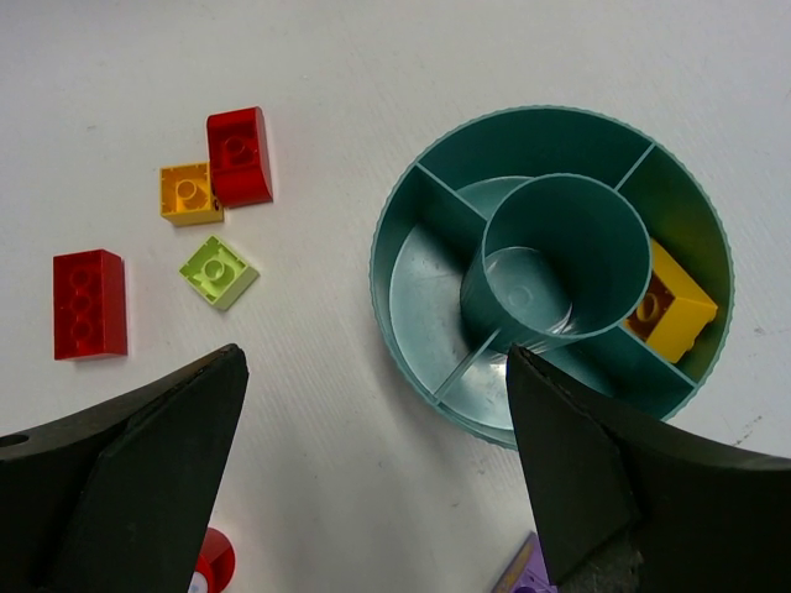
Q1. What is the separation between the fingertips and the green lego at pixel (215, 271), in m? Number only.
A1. 0.181

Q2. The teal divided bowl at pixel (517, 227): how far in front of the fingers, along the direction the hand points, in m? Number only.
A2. 0.097

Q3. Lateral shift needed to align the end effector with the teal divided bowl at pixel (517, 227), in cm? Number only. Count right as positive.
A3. 6.5

